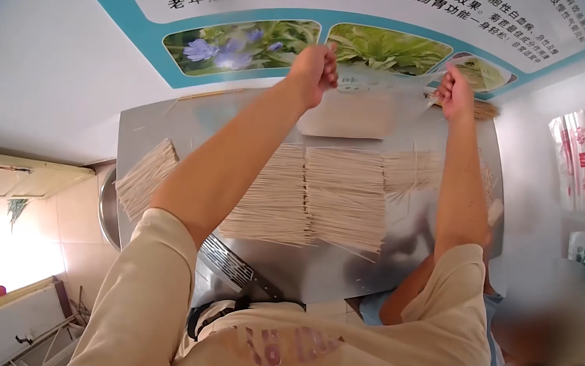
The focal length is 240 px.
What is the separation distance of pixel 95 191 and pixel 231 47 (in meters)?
1.504

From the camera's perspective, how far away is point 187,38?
1.348ft

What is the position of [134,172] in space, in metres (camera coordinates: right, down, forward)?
(-0.509, -0.040, 0.652)

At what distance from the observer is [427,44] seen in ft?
1.481

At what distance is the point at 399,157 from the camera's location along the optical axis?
2.444ft

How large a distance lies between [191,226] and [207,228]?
0.026 m

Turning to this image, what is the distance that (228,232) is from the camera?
68.4 centimetres

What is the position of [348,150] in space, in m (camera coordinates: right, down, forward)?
(0.177, -0.103, 0.747)

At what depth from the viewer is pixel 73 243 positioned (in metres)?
0.830

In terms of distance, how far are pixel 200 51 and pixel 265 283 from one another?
658mm

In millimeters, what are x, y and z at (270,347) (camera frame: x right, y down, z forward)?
(-30, 227, 274)

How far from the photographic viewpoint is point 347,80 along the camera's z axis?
56.1cm

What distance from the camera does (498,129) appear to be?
78.4 centimetres

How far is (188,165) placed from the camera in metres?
0.247

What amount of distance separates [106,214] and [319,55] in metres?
1.545

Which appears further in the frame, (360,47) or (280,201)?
(280,201)

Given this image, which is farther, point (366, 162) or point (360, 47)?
point (366, 162)

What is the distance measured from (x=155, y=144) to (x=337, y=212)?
24.82 inches

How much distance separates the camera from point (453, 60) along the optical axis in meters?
0.500

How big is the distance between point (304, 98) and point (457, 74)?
343mm
